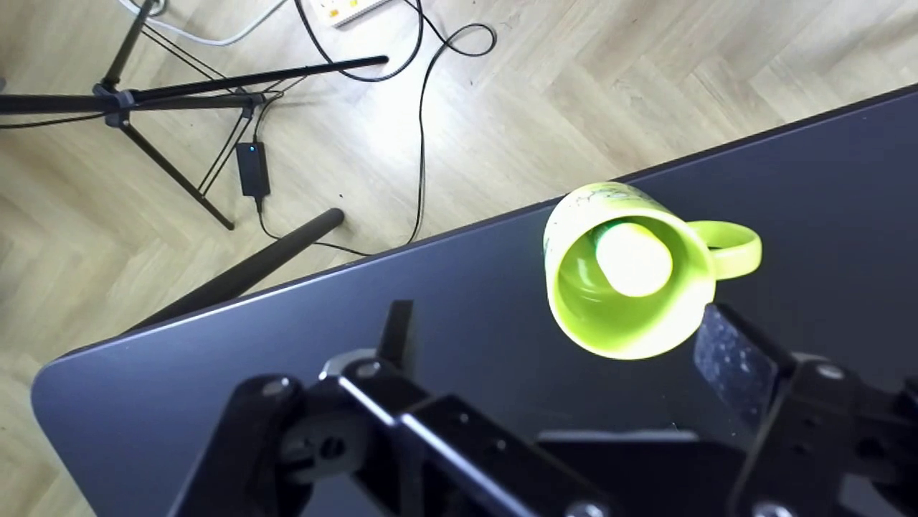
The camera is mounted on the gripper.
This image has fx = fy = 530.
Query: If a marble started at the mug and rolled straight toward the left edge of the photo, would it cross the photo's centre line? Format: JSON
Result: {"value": "yes"}
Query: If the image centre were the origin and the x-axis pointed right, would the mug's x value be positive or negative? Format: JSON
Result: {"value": "positive"}
